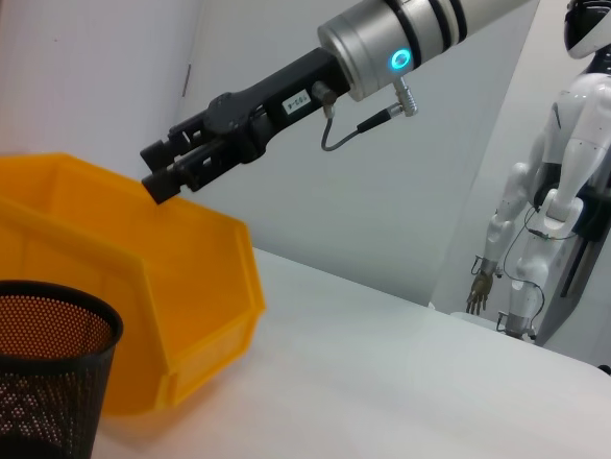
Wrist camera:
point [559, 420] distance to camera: 59.7 centimetres.
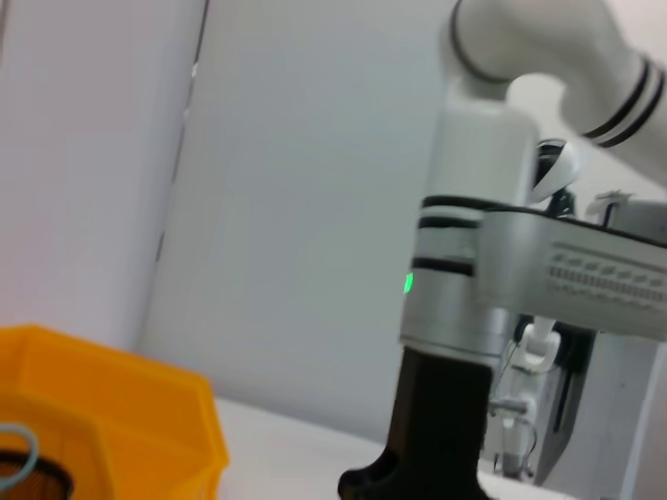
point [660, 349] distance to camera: 193.8 centimetres.
